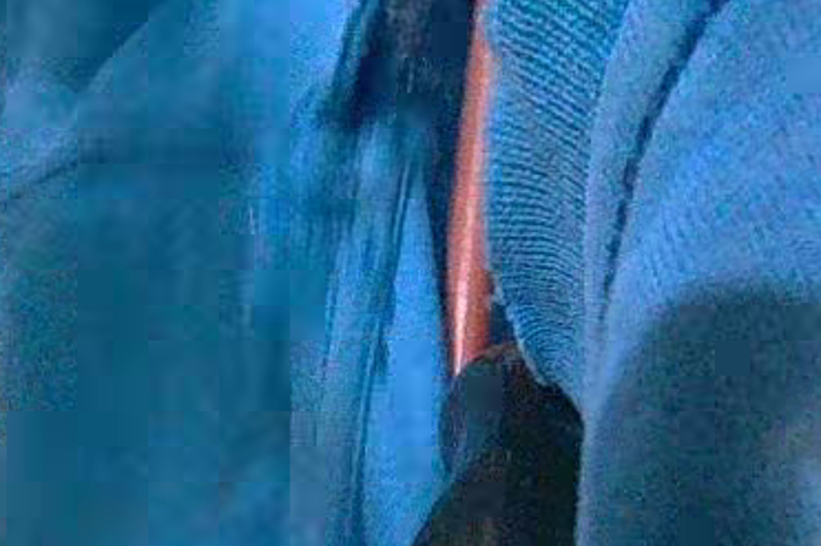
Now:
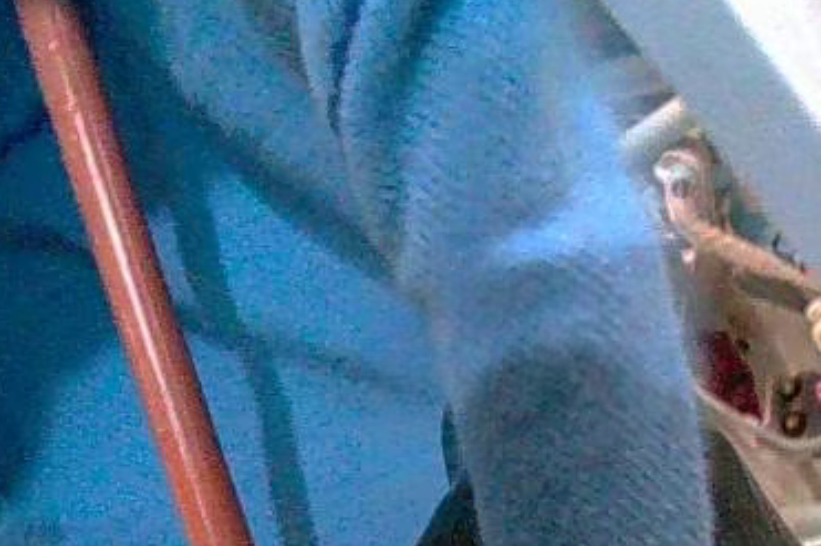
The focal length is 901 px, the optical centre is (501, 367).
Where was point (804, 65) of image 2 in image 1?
out of view
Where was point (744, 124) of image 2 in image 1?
out of view
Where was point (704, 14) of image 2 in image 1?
out of view
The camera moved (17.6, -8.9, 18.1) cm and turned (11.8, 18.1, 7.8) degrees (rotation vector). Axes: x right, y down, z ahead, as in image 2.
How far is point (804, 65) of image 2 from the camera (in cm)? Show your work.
Match in image 1: out of view, so can't triangulate
Estimated depth: about 39.1 cm
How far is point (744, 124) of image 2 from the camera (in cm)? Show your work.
Match in image 1: out of view, so can't triangulate
Estimated depth: about 39.3 cm
